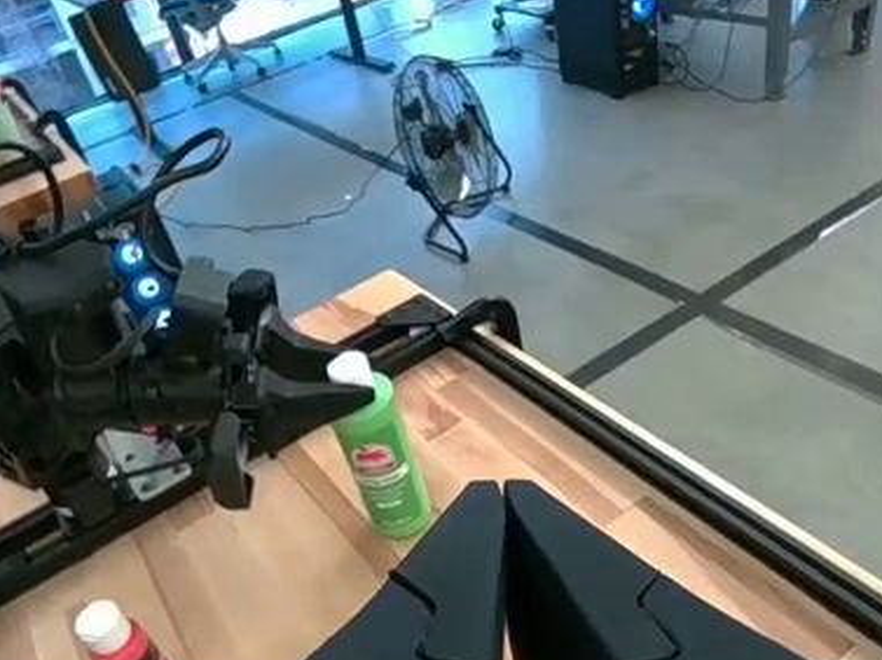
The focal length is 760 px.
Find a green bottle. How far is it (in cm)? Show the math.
Pixel: (370, 431)
Edge pixels: (344, 455), (407, 435)
Apparent span = sqrt((407 - 344)^2 + (455 - 435)^2) = 66 px
True span ≈ 4.7 cm
Distance from the camera = focal length * true span / apparent span = 760 * 4.7 / 66 = 54.1 cm
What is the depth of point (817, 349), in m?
1.94
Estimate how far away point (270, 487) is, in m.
0.67
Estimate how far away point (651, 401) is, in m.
1.92
